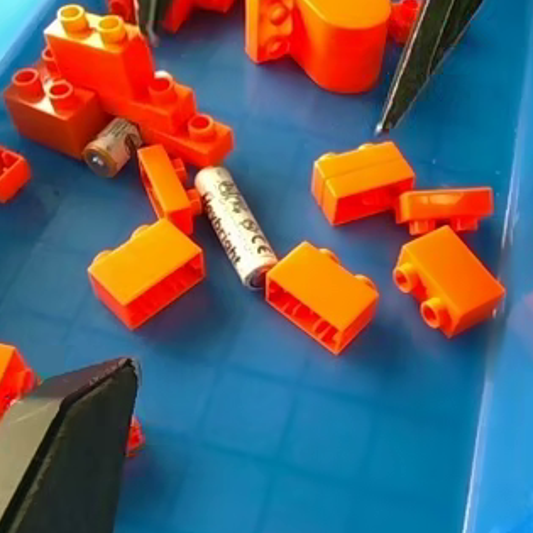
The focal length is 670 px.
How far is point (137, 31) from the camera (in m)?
0.204
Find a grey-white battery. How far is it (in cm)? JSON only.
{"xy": [246, 244], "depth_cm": 20.0}
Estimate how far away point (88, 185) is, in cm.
22.3
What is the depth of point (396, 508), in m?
0.179
